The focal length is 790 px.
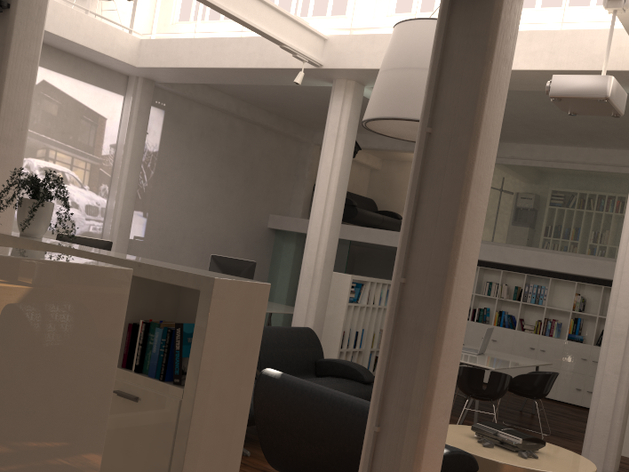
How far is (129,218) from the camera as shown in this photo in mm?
15509

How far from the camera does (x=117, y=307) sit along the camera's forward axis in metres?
3.68

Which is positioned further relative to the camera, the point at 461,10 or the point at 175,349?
the point at 461,10

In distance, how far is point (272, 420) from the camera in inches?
249

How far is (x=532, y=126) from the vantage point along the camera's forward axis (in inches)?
623

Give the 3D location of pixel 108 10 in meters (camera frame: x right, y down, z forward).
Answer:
(-3.75, -4.11, 14.34)

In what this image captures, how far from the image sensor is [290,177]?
20700 mm

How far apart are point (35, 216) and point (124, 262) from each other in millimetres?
1217

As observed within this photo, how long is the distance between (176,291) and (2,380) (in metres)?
1.83

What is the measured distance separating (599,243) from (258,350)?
13.7 metres

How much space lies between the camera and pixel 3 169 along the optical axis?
24.6 ft

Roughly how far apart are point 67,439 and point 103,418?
0.22 metres

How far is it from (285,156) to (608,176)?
772 centimetres

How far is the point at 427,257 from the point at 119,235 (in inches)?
447

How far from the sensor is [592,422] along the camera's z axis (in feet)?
34.0

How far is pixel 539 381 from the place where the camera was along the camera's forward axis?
38.5ft

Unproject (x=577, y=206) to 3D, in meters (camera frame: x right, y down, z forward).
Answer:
(5.59, -0.61, 17.23)

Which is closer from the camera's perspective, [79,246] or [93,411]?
[93,411]

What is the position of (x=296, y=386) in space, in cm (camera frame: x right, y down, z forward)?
(-14, 119, 618)

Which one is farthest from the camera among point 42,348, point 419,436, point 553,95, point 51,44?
point 51,44

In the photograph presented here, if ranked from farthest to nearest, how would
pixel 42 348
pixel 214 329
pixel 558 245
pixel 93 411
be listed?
pixel 558 245
pixel 214 329
pixel 93 411
pixel 42 348

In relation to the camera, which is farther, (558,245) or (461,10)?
(558,245)

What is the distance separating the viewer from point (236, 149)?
18.7m
